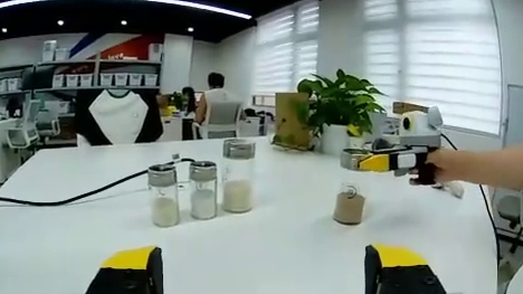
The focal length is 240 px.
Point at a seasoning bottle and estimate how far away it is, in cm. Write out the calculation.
Position in the image: (239, 151)
Opposite edges: (238, 139), (238, 211)
Span in the image = 211 - 139 = 72 px
Physical span ~ 12.6 cm
Distance = focal length * physical span / span in the image = 240 * 12.6 / 72 = 42.0 cm
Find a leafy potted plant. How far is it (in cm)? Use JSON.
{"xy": [341, 103], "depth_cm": 87.7}
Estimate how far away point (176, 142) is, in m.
1.046
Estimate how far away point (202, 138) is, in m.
2.795
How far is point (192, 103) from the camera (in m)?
3.296
